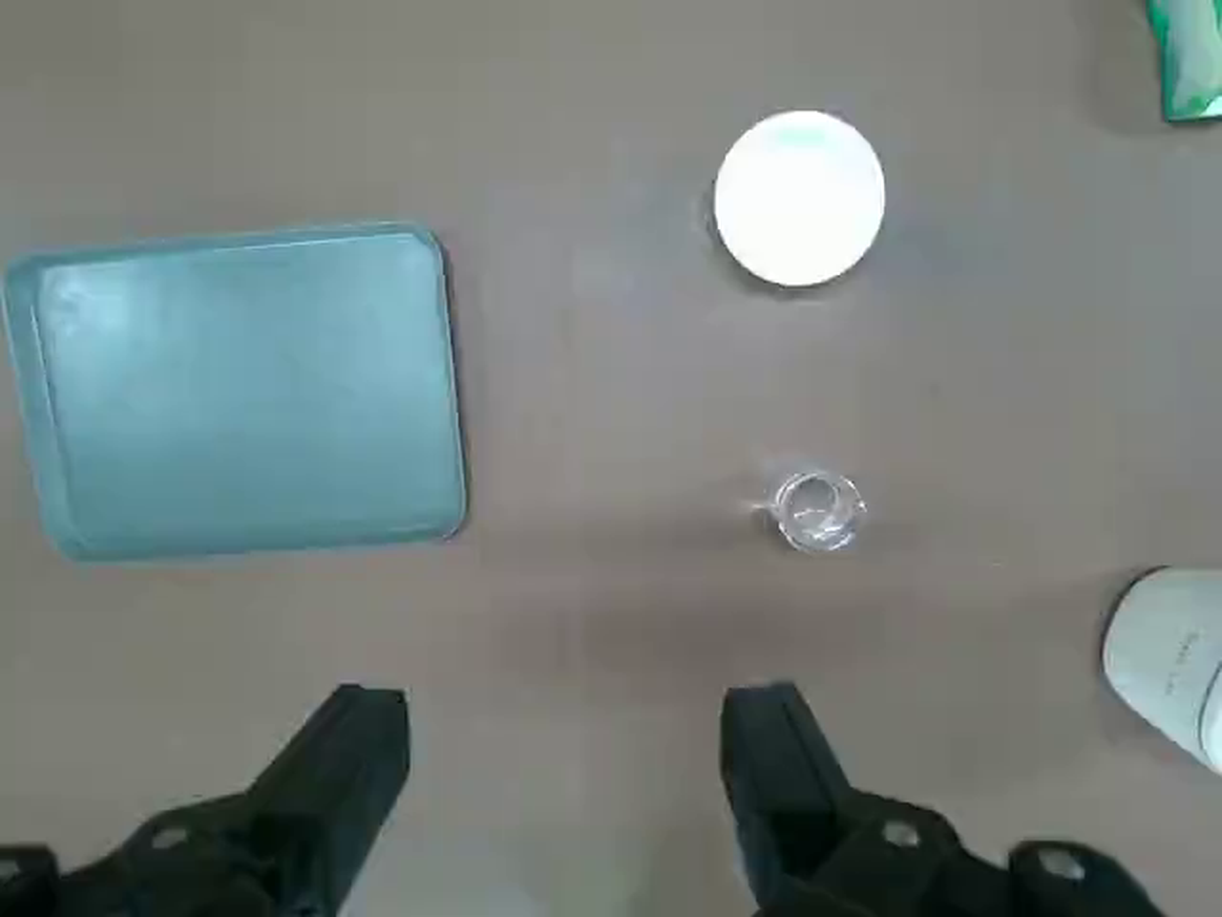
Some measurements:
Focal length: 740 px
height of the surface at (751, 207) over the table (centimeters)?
It's 2.9 centimeters up.
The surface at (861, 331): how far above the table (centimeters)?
Its height is 0.0 centimeters.
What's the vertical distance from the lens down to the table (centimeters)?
The camera is at 58.7 centimeters.
